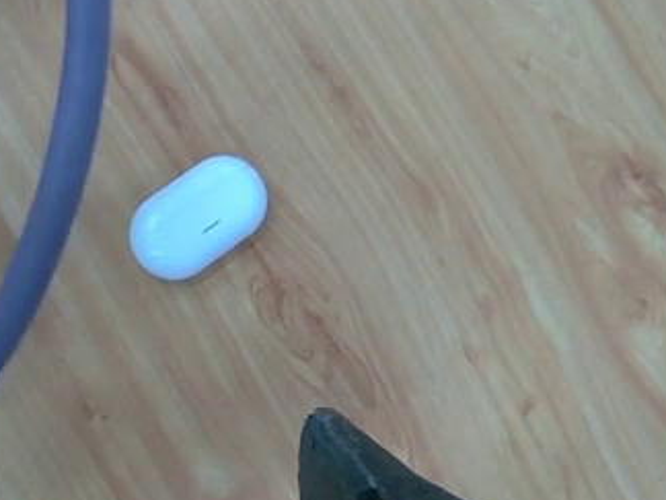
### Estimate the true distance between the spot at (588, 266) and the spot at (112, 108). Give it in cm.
24.6 cm.

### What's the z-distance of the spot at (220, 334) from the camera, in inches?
16.1 in.

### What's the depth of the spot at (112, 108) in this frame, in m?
0.409 m.

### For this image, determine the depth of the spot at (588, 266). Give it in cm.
46.4 cm.

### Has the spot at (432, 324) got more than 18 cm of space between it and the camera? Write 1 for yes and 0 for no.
1

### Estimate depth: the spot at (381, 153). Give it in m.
0.442 m.

